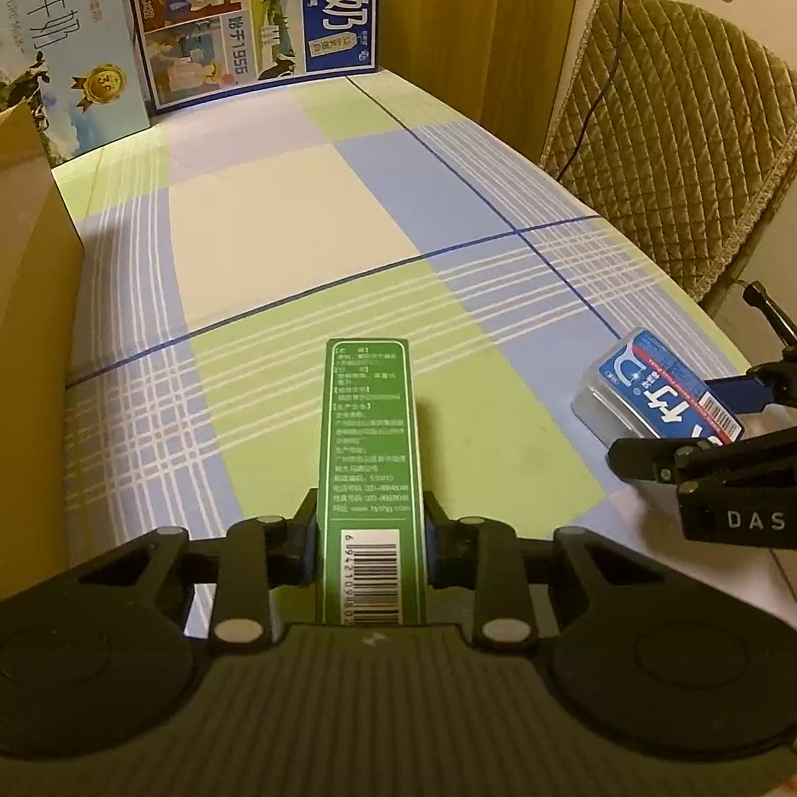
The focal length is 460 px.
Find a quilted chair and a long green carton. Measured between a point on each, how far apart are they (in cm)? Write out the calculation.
Quilted chair: at (678, 135), depth: about 50.5 cm
Long green carton: at (366, 442), depth: about 13.4 cm
Gap in the image plane: about 61.9 cm
Depth gap = 50.5 - 13.4 = 37.1 cm
Total distance = sqrt(gap in the image plane^2 + depth gap^2) = sqrt(61.9^2 + 37.1^2) = 72.2 cm
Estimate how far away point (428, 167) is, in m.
0.337
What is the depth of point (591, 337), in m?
0.240
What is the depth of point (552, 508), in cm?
18.4
